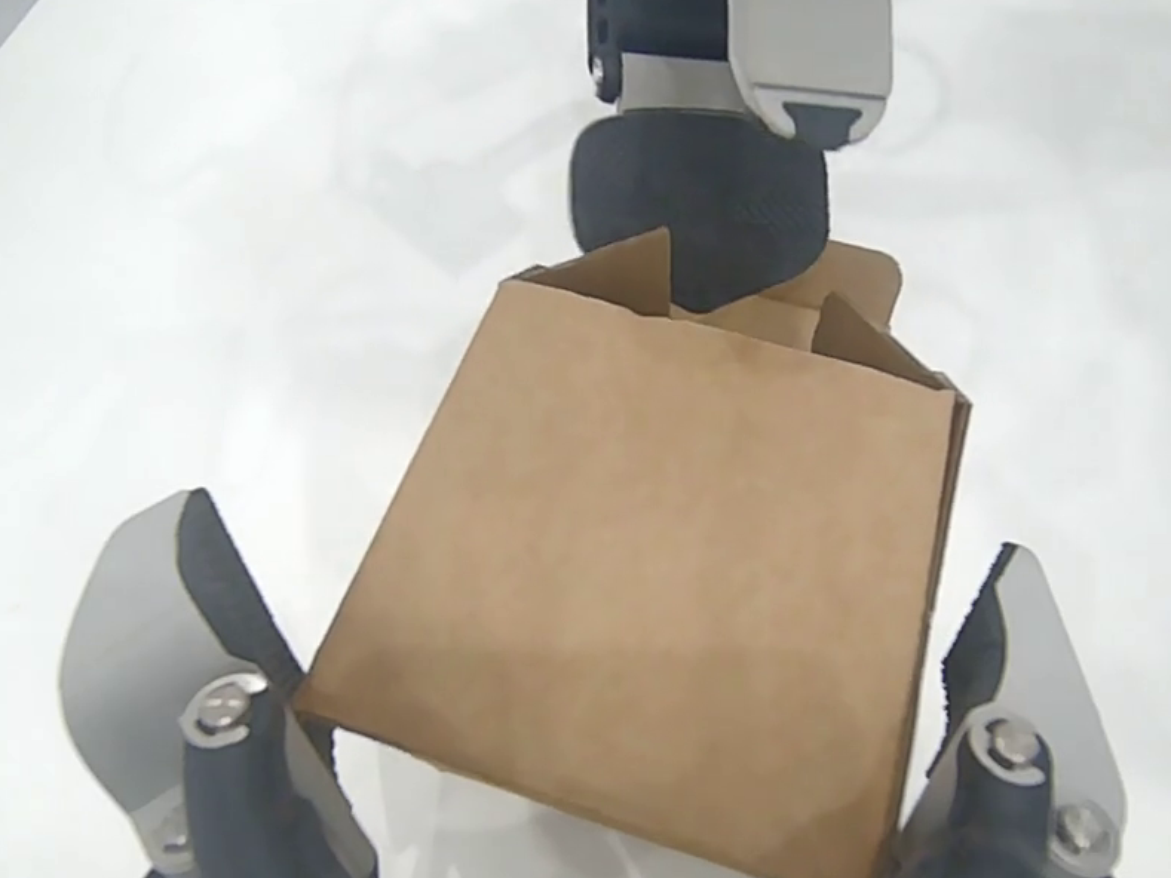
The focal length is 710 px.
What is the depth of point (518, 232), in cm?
24.0
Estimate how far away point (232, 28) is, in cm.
29.0
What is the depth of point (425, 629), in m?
0.10
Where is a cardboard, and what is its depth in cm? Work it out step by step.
Position in the image: (643, 592)
Endpoints: (427, 431), (930, 603)
Apparent size = sqrt((930 - 427)^2 + (603 - 431)^2) = 532 px
Actual size: about 8.0 cm
Distance from the camera = focal length * actual size / apparent size = 710 * 8.0 / 532 = 10.7 cm
